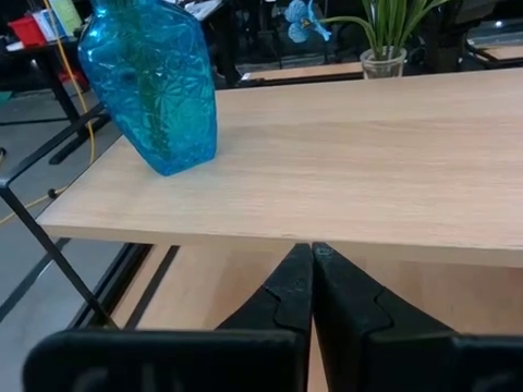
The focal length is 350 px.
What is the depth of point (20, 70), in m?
3.626
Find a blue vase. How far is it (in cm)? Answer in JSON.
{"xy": [144, 49], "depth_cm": 19.2}
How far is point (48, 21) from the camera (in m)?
1.925
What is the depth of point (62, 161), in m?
2.548
